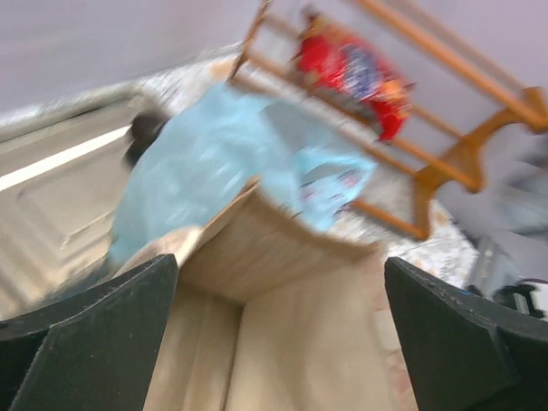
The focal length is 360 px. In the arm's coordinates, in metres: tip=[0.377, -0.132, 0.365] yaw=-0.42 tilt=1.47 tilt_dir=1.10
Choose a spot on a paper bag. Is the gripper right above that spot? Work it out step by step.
Paper bag: pixel (290, 353)
Where the gripper would land: (149, 381)
Error right in the image ~ 0.138 m
Error up in the image ~ 0.030 m
Image right, in the arm's axes = (cos(yaw), sin(yaw)) = (cos(-0.42), sin(-0.42)) = (0.913, -0.408)
Image up, in the arm's axes = (-sin(yaw), cos(yaw)) = (0.408, 0.913)
Move = error right * image right + error up * image up = 0.138 * (0.913, -0.408) + 0.030 * (0.408, 0.913) = (0.138, -0.029) m
New position = tip + move = (0.377, -0.132) + (0.138, -0.029) = (0.515, -0.161) m
Distance to move = sqrt(0.138**2 + (-0.029)**2) = 0.141 m
Lined up (within 0.02 m)? 0.141 >= 0.02, so no
